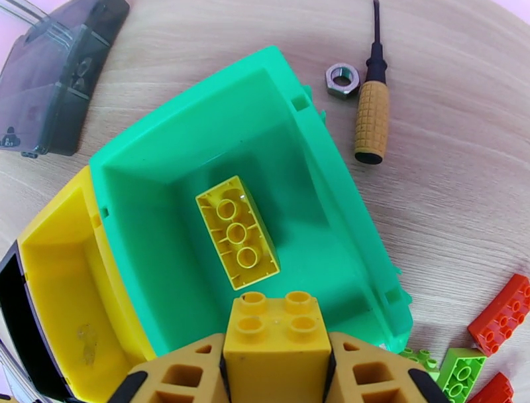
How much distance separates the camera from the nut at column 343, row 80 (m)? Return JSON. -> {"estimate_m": 0.184}
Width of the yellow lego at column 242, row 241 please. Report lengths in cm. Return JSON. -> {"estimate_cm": 3.2}
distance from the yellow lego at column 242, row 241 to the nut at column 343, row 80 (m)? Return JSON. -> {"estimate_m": 0.134}
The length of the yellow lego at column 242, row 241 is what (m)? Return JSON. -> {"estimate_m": 0.063}
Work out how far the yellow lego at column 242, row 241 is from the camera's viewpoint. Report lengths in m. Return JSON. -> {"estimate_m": 0.163}
